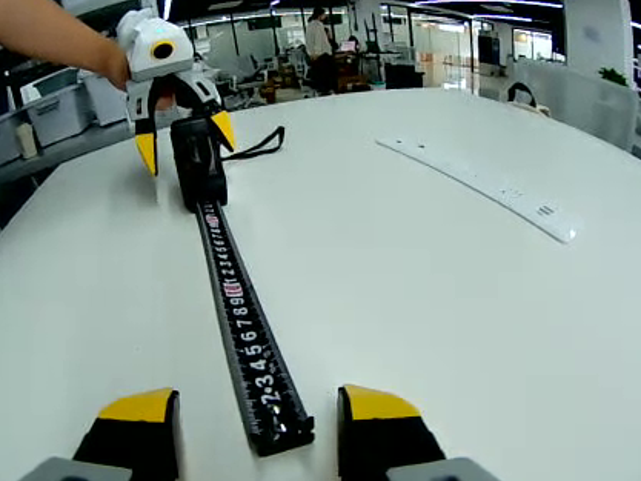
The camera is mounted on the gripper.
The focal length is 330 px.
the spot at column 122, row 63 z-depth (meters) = 0.316
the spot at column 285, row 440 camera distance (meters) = 0.109
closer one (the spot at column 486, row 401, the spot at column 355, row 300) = spot at column 486, row 401
